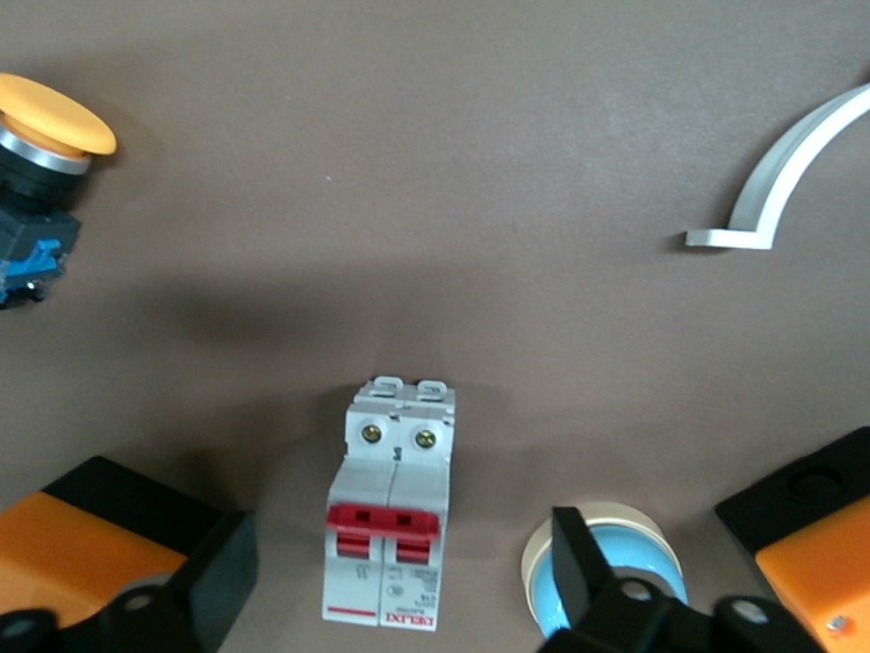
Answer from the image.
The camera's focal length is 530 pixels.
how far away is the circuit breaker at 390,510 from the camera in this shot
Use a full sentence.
From the lens, the circuit breaker at 390,510 is about 150 millimeters away.
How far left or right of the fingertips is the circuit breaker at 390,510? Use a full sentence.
The arm's lateral step to align the jaws with the circuit breaker at 390,510 is 3 millimeters to the left.
